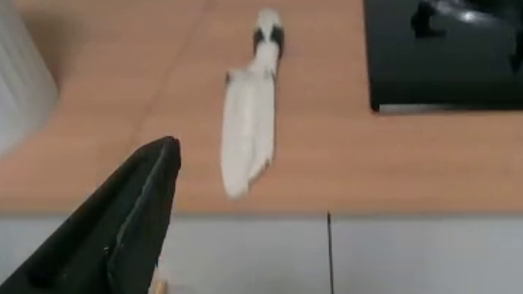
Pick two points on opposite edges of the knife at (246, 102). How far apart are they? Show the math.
Physical size: about 3.9 cm
Edge pixels: (223, 101), (274, 105)
Apparent size = sqrt((274 - 223)^2 + (105 - 101)^2) = 51 px
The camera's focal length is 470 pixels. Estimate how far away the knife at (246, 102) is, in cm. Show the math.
Distance = focal length * physical size / apparent size = 470 * 3.9 / 51 = 35.9 cm
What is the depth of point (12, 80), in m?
0.37
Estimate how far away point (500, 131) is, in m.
0.34
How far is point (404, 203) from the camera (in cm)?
31.3
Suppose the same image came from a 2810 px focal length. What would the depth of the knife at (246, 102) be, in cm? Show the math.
Distance = focal length * physical size / apparent size = 2810 * 3.9 / 51 = 214.9 cm
